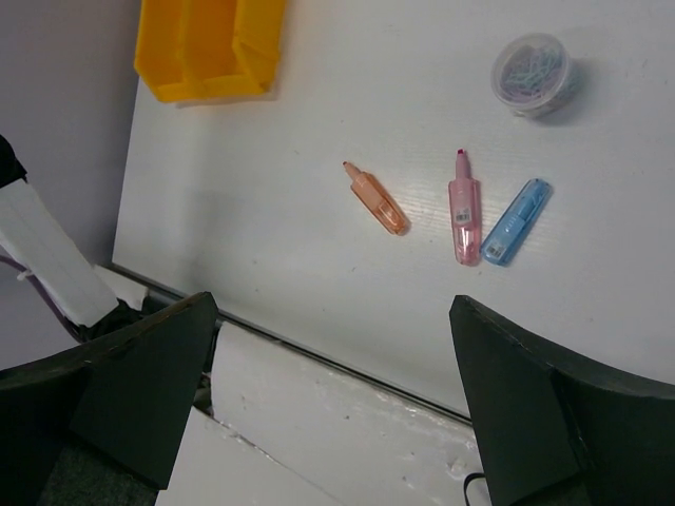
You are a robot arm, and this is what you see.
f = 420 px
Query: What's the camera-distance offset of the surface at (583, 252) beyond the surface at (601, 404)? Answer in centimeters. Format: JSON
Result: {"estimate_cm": 28.7}
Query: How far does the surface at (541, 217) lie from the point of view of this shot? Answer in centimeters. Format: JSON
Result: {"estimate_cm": 36.8}
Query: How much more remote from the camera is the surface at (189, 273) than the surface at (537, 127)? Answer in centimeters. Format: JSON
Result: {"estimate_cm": 28.5}
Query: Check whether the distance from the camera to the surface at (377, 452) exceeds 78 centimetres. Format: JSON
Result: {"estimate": false}
